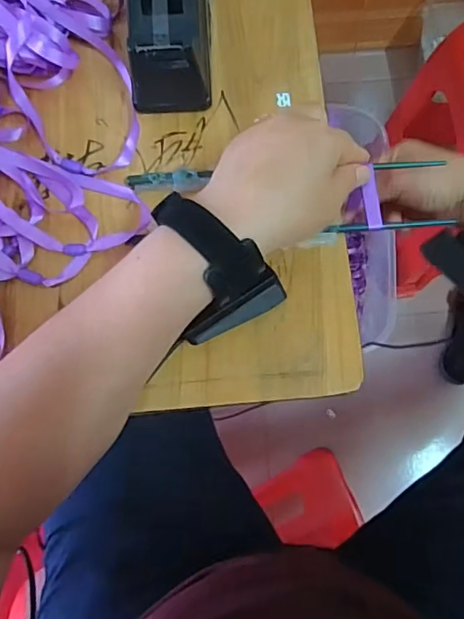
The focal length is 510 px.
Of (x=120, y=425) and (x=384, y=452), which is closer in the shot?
(x=120, y=425)

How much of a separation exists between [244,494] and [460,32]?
0.686 metres

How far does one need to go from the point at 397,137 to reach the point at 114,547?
0.835 meters

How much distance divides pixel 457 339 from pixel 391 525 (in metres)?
0.613

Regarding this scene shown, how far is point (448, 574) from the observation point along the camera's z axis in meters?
0.463

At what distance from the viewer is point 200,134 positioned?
38.5 centimetres

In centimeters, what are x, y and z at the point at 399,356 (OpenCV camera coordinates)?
(35.2, 9.6, 105.9)

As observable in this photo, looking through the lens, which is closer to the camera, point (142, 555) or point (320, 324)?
point (320, 324)

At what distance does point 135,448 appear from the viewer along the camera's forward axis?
0.473 m

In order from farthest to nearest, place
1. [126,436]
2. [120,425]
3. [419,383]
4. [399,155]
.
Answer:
[419,383]
[126,436]
[399,155]
[120,425]

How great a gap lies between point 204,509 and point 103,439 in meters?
0.235

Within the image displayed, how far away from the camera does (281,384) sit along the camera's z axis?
0.339 metres

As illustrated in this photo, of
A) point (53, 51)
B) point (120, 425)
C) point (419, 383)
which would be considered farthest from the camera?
point (419, 383)

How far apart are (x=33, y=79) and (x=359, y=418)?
34.92 inches

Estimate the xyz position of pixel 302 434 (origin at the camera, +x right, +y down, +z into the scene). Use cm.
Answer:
(14.4, 24.7, 104.7)

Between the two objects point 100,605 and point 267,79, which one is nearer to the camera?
point 267,79

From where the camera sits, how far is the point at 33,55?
36.6cm

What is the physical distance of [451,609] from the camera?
448 mm

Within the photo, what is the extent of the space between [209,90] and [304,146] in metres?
0.130

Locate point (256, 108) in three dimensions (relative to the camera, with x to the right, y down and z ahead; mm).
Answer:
(20, -160, 389)

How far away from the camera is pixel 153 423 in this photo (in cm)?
48.6

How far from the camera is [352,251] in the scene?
97.5 cm

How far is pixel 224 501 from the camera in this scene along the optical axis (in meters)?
0.527
